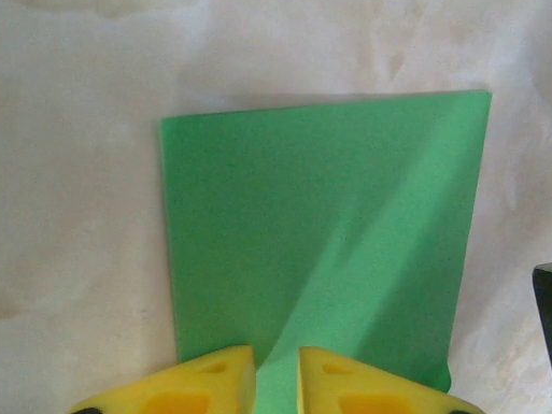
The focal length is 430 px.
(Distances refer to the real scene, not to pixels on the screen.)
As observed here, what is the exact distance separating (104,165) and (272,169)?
0.03 metres

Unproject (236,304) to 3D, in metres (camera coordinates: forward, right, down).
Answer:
(0.087, -0.008, 0.020)

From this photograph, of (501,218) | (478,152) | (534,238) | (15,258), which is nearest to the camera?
(15,258)

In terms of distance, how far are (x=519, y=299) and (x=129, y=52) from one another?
17.8cm

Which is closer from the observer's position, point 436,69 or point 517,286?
point 436,69

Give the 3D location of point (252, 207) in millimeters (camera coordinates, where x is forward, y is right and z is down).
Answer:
(82, -5, 0)

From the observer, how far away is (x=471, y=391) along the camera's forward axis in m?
0.17

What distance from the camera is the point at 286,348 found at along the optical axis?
100 mm

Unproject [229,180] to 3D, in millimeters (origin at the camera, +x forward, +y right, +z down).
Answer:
(77, -8, -5)

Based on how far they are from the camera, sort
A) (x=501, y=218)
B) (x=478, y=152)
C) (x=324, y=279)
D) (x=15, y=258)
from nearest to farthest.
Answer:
(x=15, y=258)
(x=324, y=279)
(x=478, y=152)
(x=501, y=218)

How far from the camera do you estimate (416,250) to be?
121 mm

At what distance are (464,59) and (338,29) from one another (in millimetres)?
45

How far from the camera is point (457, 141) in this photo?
117 mm

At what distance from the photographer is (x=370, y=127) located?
96 mm

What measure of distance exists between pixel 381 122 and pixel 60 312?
0.07 meters

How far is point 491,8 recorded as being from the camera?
4.35 inches

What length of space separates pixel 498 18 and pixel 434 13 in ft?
0.09

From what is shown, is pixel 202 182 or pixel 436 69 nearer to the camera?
pixel 202 182

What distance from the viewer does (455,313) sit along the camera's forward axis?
0.476ft

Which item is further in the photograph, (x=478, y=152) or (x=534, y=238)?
(x=534, y=238)

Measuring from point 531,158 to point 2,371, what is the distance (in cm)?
16.1

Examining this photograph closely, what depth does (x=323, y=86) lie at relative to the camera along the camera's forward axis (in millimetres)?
85

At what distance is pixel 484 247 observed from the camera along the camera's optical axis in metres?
0.14
